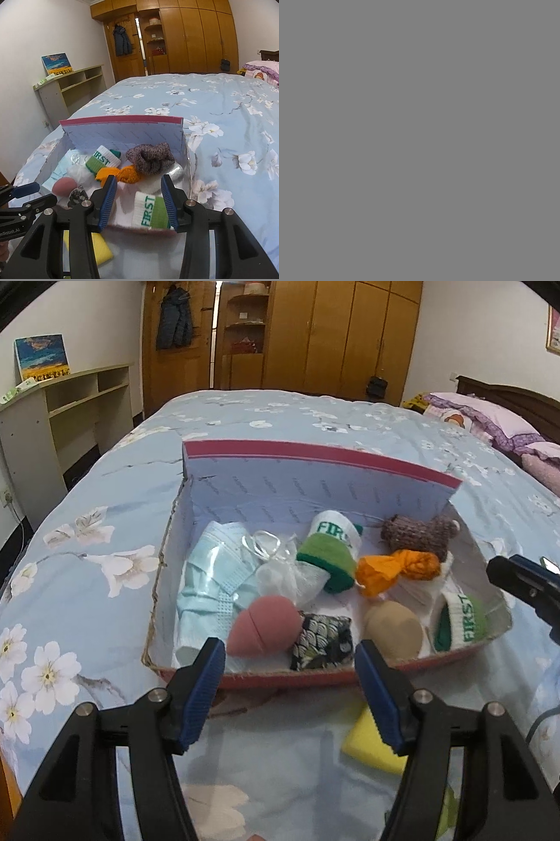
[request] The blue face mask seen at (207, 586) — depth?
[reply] 17.9 cm
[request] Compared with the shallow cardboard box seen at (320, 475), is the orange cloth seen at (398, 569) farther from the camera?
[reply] no
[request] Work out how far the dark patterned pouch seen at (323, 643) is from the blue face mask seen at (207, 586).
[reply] 8.7 cm
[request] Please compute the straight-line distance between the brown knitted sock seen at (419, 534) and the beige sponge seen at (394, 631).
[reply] 9.4 cm
